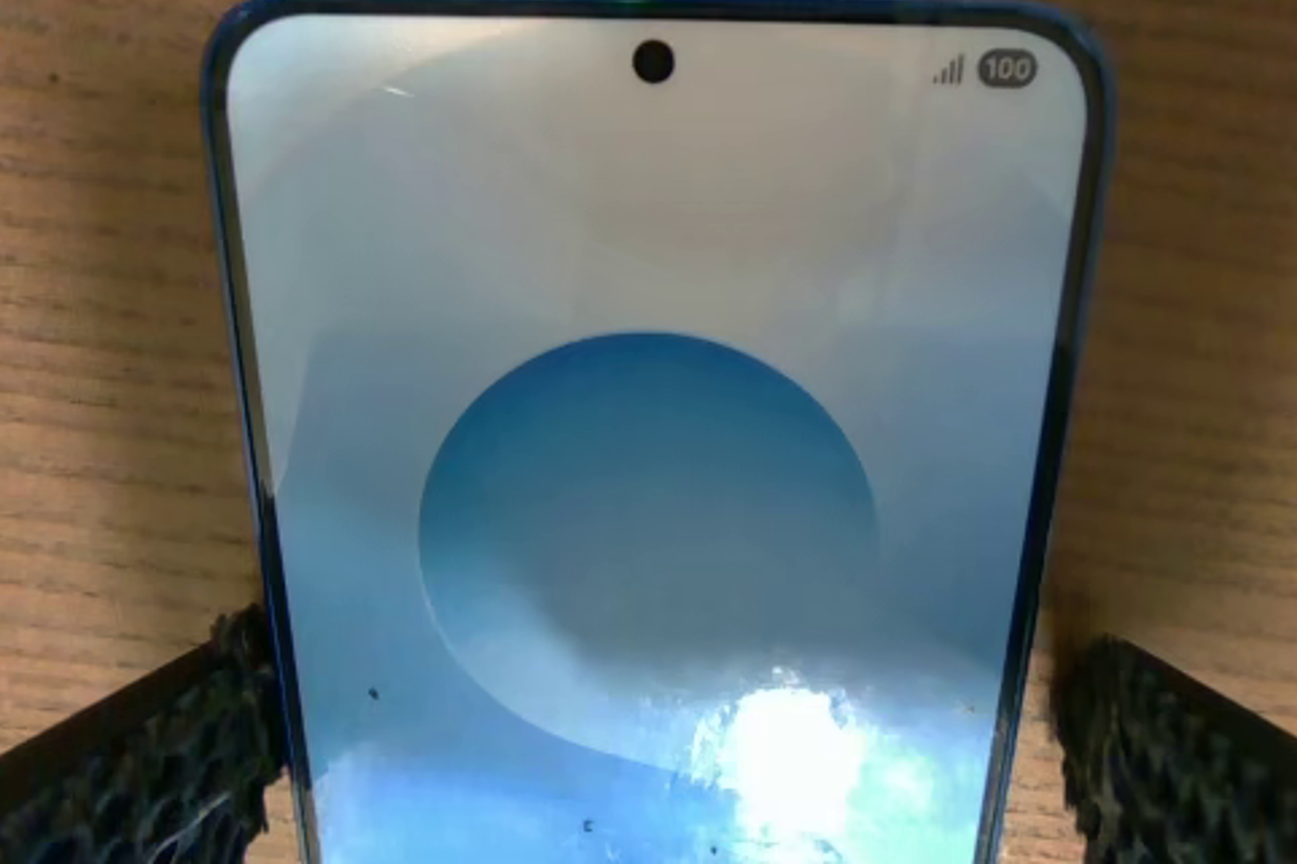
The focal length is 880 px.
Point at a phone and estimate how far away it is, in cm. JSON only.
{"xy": [657, 235], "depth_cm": 7.4}
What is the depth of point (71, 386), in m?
0.087
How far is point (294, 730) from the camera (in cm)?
8.9
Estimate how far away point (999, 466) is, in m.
0.080
